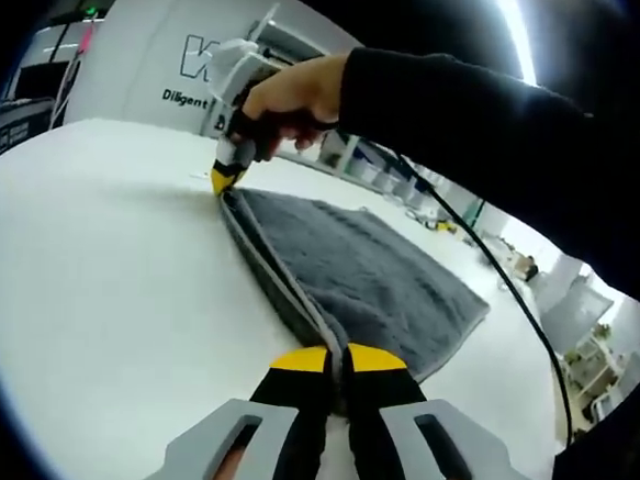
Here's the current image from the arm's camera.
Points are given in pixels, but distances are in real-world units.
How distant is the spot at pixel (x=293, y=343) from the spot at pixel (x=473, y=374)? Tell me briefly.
About 17.4 centimetres.
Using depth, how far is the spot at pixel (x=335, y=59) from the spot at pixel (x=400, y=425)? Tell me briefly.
Around 22.4 centimetres.
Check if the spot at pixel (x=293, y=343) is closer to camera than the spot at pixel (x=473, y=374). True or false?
True
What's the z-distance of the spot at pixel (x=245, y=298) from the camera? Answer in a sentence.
That's 15.2 centimetres.
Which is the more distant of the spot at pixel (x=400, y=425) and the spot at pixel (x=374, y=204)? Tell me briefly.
Farther: the spot at pixel (x=374, y=204)
